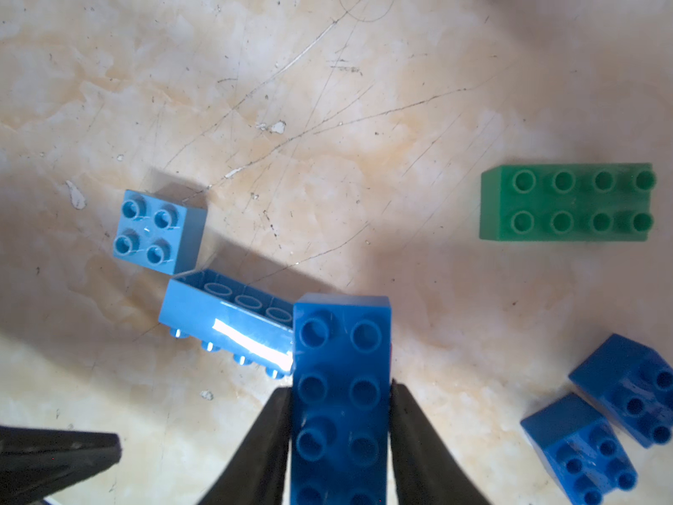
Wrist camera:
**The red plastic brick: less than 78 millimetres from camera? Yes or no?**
not in the image

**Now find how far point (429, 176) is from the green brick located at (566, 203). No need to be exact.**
60 millimetres

